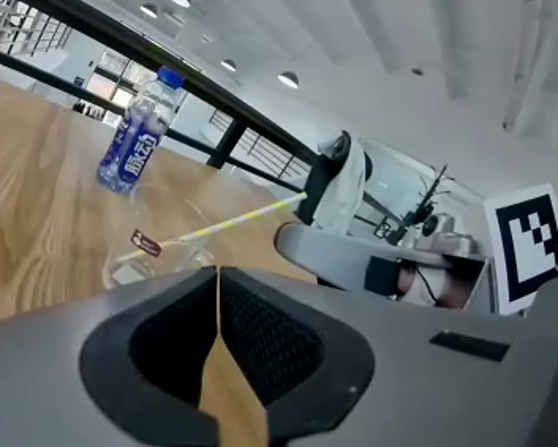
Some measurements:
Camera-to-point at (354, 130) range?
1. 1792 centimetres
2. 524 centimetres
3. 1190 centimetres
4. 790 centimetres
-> 2
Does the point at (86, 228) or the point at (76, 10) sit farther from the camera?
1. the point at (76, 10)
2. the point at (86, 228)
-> 1
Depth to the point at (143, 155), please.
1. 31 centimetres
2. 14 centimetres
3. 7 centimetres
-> 1
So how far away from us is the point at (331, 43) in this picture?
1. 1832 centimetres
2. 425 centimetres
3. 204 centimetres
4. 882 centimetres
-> 2
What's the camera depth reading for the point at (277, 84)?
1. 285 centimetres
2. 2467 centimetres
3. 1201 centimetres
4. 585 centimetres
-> 4
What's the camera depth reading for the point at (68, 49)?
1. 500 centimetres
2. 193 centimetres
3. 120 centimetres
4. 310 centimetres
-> 4
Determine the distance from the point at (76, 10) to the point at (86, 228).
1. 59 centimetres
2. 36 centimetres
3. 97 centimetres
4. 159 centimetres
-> 1
